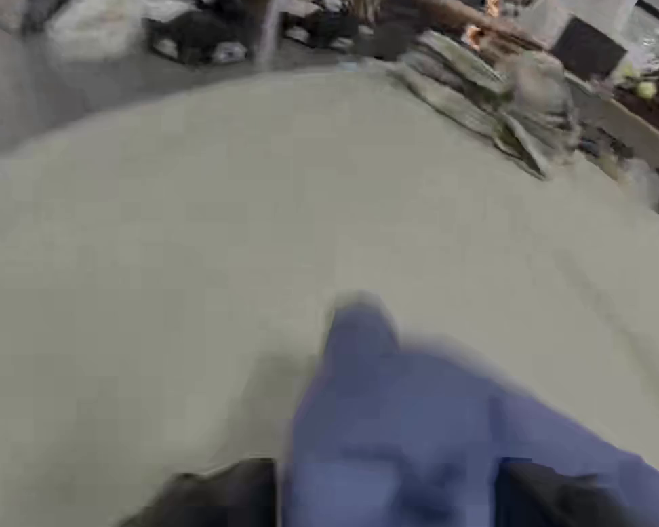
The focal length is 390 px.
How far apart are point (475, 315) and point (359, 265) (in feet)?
0.300

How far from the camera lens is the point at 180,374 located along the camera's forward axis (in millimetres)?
184

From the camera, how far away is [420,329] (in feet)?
0.793

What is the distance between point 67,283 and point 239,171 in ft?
0.542

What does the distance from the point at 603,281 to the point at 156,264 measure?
1.378 ft

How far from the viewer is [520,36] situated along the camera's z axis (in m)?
1.078

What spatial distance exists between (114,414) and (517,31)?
146.7 cm

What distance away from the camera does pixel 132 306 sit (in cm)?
20.4

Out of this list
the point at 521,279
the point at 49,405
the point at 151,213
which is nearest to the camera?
the point at 49,405

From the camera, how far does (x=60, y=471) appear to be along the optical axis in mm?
133

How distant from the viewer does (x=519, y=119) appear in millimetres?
559

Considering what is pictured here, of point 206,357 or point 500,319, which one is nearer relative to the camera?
point 206,357

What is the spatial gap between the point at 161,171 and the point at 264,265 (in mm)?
129

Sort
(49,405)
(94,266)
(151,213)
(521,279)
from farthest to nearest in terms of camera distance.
(521,279)
(151,213)
(94,266)
(49,405)

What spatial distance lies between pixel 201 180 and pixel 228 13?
2.414 m

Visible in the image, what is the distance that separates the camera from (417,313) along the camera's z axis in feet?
0.823

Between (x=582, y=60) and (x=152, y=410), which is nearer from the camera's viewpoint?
(x=152, y=410)

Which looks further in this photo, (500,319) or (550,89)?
(550,89)

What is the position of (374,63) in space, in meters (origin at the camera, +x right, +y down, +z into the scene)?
(0.078, -0.392, 0.690)

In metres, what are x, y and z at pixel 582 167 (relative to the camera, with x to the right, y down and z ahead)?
(0.502, -0.204, 0.654)

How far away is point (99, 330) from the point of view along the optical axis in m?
0.188

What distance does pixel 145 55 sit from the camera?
2.200 meters

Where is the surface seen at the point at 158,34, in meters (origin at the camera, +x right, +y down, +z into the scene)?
(-1.124, -1.458, 2.079)
